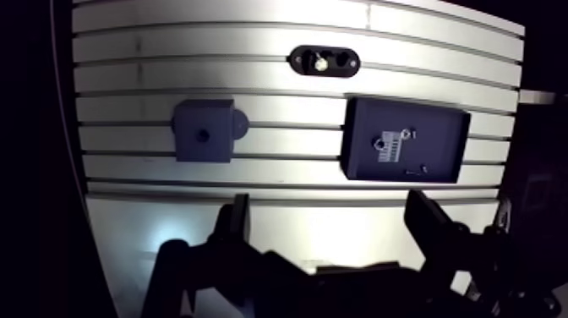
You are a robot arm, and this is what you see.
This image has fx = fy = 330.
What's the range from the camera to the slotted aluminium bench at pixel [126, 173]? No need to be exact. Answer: 0.51 meters
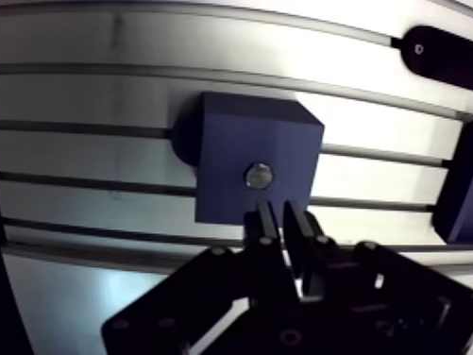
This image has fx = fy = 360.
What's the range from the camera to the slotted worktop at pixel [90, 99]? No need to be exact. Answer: 0.27 meters
